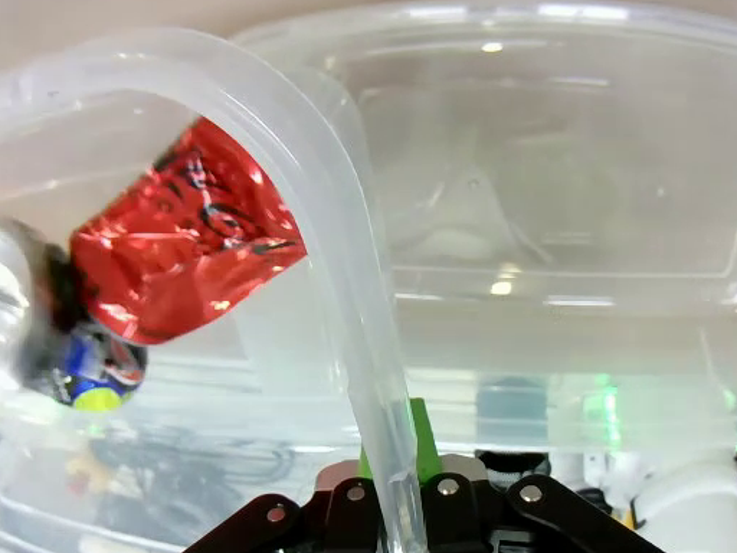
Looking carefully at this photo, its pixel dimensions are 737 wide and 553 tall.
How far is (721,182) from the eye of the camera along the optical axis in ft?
0.830

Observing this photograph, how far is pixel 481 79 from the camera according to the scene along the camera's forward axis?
0.256 meters

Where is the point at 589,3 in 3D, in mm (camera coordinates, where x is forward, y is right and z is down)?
(223, 109, -140)

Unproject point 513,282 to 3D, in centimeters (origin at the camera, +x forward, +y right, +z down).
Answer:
(31.7, 9.0, 0.3)

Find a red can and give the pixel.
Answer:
(193,251)

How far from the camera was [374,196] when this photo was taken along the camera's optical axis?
30.3 cm

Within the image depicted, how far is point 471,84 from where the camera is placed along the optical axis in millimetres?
259

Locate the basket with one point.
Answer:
(288, 115)

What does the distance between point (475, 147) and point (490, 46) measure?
5.7 centimetres

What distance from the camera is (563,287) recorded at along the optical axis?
0.311 metres

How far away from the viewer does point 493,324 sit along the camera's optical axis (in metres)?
0.336

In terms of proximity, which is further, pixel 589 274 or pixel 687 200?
pixel 589 274

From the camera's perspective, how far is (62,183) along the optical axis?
0.321 metres

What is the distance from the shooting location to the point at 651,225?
0.912 ft

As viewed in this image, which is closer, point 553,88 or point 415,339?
point 553,88

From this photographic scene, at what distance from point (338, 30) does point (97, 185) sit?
189mm

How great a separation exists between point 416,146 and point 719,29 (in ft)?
0.601

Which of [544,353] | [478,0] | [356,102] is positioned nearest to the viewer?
[478,0]

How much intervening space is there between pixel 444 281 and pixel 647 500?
27.3 centimetres
